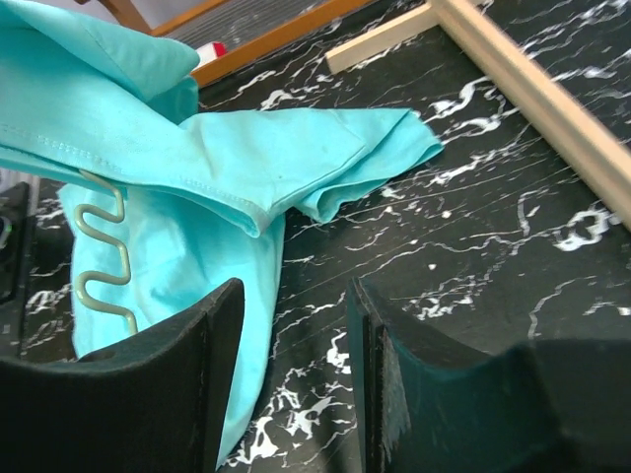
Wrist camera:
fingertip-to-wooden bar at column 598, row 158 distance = 0.249 m
